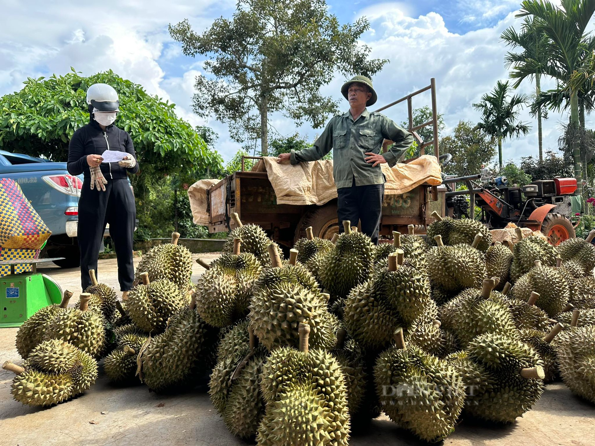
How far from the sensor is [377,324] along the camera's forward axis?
1.85 metres

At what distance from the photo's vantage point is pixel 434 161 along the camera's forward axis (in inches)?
268

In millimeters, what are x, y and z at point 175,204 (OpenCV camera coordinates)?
(-4742, -732, 16219)

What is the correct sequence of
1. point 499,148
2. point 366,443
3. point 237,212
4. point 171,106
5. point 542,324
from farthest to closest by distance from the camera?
point 499,148 > point 171,106 > point 237,212 > point 542,324 > point 366,443

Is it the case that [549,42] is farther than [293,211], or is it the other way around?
[549,42]

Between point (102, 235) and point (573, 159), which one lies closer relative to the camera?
point (102, 235)

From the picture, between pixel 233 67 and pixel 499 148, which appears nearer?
pixel 233 67

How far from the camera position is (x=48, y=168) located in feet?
26.1

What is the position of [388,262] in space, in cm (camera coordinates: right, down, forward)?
(42, 18, 196)

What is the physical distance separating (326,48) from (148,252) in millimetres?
18179

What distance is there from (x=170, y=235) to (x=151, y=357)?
1414 centimetres

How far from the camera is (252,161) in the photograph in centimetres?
1777

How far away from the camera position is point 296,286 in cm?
186

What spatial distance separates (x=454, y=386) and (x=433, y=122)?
22.8 feet

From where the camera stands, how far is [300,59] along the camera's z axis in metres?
19.0

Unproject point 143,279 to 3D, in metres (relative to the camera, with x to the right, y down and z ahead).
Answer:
(-0.97, 0.35, 2.62)

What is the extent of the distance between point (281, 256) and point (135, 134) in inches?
410

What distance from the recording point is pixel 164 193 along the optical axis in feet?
55.9

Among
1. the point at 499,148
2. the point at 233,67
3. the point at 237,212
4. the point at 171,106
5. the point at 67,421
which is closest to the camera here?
the point at 67,421

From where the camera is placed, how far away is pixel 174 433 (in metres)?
1.90

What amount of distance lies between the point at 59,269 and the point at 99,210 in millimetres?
6968

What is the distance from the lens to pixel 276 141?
2030 cm

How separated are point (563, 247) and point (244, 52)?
1948 centimetres
